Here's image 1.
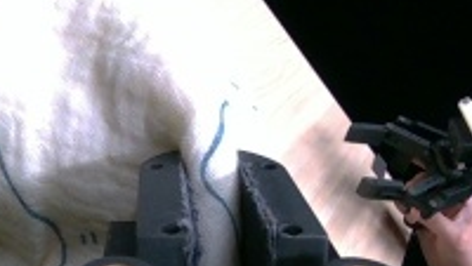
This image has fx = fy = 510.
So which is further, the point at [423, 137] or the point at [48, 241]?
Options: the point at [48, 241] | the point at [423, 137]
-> the point at [423, 137]
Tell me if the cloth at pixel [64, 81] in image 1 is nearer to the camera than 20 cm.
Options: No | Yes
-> Yes
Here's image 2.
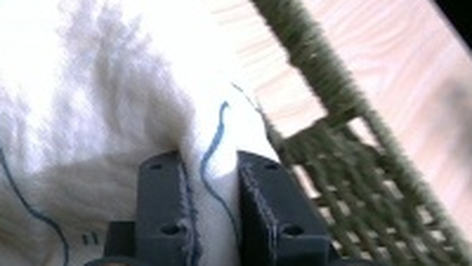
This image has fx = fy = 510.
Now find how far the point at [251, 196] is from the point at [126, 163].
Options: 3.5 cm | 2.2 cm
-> 3.5 cm
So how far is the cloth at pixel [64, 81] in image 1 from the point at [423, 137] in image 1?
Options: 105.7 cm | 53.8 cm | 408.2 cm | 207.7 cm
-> 53.8 cm
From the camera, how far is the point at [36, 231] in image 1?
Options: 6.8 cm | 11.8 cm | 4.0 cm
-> 11.8 cm
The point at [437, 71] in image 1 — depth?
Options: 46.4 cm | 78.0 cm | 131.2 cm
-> 131.2 cm
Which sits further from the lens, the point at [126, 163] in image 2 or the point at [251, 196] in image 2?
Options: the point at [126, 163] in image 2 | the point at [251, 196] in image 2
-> the point at [126, 163] in image 2
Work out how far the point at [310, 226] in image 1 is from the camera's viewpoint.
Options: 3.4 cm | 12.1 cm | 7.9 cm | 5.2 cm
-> 7.9 cm
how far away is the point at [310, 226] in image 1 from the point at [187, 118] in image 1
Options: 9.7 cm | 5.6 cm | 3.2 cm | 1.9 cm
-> 3.2 cm
